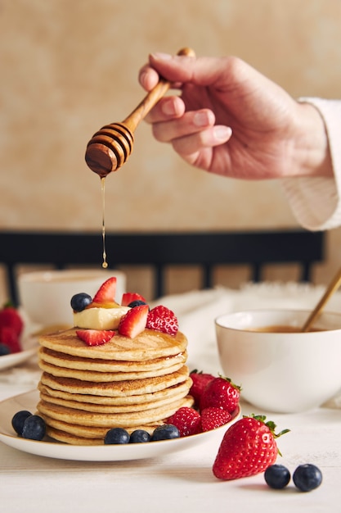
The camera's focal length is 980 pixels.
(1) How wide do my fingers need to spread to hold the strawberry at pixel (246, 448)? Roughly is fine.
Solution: About 32 mm.
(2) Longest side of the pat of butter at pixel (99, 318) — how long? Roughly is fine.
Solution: About 38 mm.
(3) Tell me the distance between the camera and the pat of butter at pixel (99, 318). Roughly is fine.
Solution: About 645 mm.
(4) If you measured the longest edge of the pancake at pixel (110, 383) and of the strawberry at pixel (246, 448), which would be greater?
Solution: The pancake.
